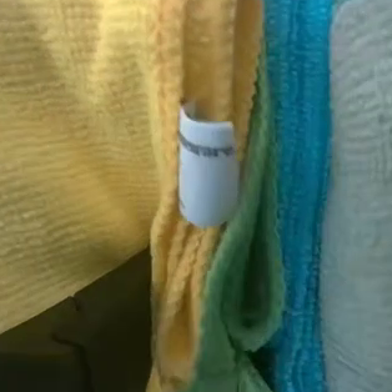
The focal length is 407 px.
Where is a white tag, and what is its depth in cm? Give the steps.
Position in the image: (206, 166)
Opposite edges: (208, 226), (210, 122)
Apparent span = √((210 - 208)² + (226 - 122)²) = 104 px
True span ≈ 1.9 cm
Depth = focal length · true span / apparent span = 407 · 1.9 / 104 = 7.4 cm
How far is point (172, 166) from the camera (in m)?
0.08
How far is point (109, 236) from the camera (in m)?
0.09
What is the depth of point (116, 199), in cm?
9.3
